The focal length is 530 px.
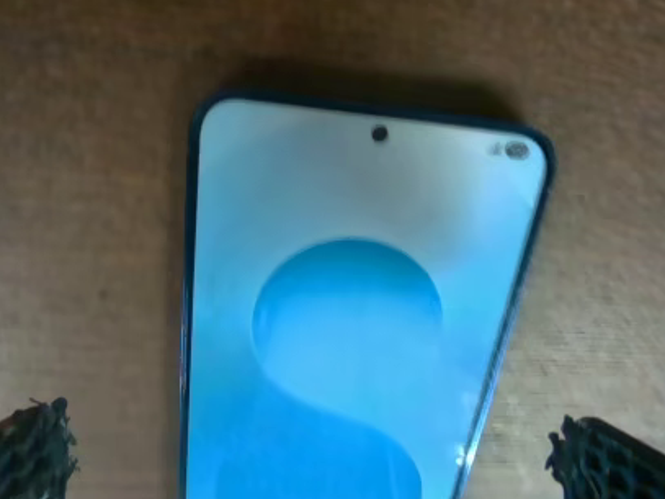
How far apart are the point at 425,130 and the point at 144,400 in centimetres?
9.8

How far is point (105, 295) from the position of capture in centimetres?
12.7

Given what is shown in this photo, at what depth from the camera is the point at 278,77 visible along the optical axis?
0.366 ft

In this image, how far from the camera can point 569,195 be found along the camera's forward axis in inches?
4.94

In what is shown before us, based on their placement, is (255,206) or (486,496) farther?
(486,496)

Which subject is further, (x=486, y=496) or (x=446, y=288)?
(x=486, y=496)

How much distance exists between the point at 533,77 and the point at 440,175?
0.099ft

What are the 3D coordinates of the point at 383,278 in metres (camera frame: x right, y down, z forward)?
(0.011, 0.007, 0.120)

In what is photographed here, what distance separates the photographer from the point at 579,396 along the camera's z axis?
14.7cm

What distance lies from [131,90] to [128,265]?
40mm

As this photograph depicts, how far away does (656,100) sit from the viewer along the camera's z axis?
119 mm

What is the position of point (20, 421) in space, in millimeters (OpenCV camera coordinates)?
(-52, 28, 86)

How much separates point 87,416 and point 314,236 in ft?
0.26

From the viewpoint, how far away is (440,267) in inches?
4.71

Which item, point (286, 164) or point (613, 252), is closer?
point (286, 164)

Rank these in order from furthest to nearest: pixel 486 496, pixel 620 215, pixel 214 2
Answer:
pixel 486 496 → pixel 620 215 → pixel 214 2

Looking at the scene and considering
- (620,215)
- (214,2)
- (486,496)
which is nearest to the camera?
(214,2)

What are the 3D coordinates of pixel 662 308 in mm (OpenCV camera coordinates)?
(86, 15, 138)

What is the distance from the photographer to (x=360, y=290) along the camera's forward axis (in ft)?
0.39

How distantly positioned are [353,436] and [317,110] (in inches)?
3.23

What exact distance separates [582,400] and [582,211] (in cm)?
5.5

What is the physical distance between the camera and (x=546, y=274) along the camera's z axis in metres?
0.13

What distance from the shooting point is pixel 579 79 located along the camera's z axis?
0.380 ft
